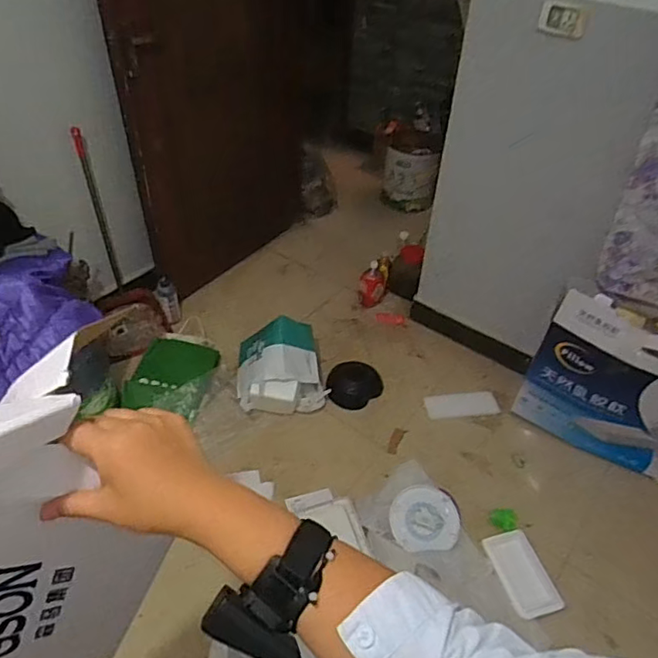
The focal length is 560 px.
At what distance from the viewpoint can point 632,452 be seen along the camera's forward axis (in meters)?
1.546

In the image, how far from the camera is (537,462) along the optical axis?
5.339 feet

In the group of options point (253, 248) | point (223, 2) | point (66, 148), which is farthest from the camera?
point (253, 248)

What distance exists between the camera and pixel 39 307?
1335 millimetres

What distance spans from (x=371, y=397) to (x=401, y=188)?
1.126m

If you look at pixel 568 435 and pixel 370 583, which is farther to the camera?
pixel 568 435

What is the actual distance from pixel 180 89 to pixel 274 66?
1.291 feet

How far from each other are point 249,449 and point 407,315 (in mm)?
759

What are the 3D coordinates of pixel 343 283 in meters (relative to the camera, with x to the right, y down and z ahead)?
(0.052, -0.166, 2.036)

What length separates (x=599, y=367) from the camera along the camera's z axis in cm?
147.8

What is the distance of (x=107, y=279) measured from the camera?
6.188 feet

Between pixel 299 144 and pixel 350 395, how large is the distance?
1.116 meters

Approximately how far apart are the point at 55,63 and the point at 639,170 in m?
1.548

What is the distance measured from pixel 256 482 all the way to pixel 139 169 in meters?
0.993

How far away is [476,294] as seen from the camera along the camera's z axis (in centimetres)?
188.2

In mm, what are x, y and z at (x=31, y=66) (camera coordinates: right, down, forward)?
(-796, -701, 1483)

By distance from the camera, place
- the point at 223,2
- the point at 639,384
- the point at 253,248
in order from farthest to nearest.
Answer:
1. the point at 253,248
2. the point at 223,2
3. the point at 639,384

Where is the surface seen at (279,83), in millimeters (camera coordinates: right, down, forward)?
(-192, -947, 2137)

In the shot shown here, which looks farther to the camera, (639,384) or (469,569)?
(639,384)

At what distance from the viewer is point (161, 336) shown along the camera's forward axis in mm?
1860

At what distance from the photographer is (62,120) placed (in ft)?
5.154

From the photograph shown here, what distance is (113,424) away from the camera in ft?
1.295
